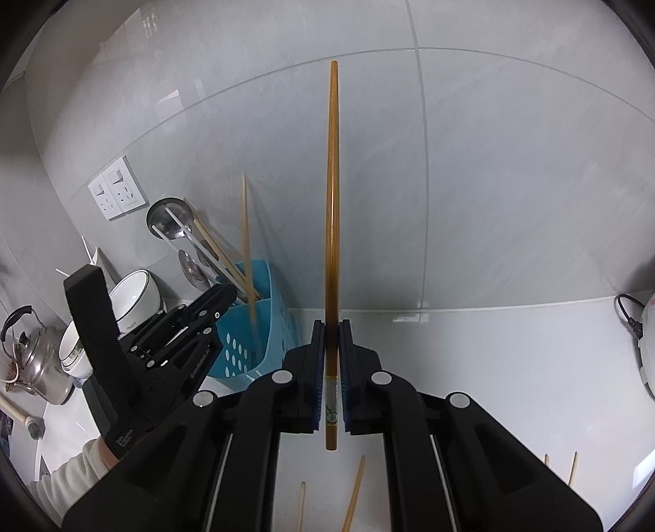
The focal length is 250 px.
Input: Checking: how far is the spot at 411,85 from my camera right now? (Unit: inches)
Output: 6.4 inches
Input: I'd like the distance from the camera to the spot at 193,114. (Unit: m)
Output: 0.203 meters
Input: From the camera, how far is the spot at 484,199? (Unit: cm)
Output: 22.0 centimeters
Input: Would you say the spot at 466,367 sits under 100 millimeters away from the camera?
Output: no
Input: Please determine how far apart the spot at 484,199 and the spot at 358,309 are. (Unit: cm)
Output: 24.3 centimeters
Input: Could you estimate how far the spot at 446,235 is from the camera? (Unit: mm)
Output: 261 millimeters
